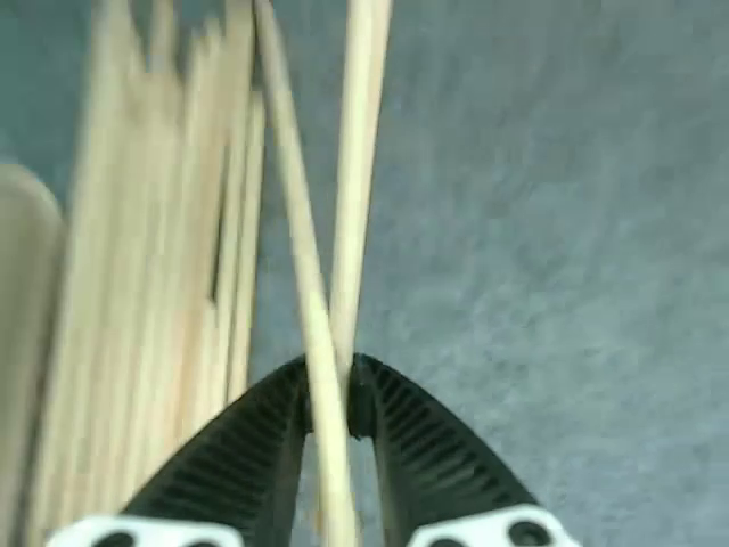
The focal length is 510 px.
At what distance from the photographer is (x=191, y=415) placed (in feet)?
0.580

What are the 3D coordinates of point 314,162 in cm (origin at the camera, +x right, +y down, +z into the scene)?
(-2.3, -4.1, 18.8)

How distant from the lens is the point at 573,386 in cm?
19.3

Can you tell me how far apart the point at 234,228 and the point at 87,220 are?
1.93 inches

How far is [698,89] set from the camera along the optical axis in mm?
201

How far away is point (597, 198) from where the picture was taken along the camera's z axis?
7.75 inches

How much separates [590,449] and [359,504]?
0.088 metres

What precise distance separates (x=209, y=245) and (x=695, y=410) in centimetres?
19.2

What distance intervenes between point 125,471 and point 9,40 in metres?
0.155

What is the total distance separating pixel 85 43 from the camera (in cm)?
18.1

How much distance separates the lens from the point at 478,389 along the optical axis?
0.191 metres

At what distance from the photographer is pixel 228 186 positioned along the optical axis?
0.184m

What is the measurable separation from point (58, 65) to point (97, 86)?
0.016 metres

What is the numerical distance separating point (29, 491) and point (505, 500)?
0.175 meters

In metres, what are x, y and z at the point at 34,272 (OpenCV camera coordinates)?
(-0.115, 0.000, 0.173)

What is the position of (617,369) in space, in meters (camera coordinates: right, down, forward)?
(0.090, 0.036, 0.195)

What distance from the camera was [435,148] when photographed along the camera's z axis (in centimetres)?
19.2

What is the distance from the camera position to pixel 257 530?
7.8 centimetres
